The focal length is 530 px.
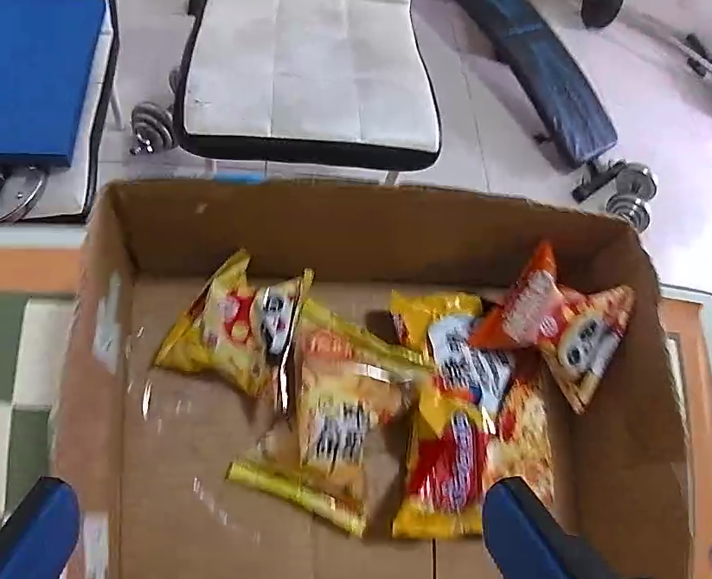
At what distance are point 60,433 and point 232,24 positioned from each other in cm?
91.8

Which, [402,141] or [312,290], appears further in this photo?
[402,141]

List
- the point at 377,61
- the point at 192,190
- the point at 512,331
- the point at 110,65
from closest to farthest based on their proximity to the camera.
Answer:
the point at 192,190, the point at 512,331, the point at 110,65, the point at 377,61

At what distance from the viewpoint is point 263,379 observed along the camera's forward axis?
310 mm

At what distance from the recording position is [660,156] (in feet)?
6.140

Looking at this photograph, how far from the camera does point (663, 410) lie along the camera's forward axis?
0.980 ft

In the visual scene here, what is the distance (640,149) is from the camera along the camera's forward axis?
1841 millimetres

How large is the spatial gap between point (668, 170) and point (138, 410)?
2.157 meters

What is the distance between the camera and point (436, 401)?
32.0cm

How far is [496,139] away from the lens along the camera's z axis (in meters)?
1.687

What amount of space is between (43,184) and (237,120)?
313 mm

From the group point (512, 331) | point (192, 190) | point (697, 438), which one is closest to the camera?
point (192, 190)

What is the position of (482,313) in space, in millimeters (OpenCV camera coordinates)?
(87, 16, 363)

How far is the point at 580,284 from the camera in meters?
0.381

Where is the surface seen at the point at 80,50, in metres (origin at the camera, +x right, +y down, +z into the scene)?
(-0.402, -0.378, 0.684)

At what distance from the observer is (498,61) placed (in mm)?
1866

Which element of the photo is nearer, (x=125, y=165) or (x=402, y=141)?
(x=402, y=141)

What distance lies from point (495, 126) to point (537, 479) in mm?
1576

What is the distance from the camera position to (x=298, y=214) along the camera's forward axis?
29.6cm

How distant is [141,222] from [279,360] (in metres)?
0.112

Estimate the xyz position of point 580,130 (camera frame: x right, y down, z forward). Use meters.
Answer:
(0.739, -0.517, 1.586)

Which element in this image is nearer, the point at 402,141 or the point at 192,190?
the point at 192,190

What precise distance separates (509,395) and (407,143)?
2.048 feet
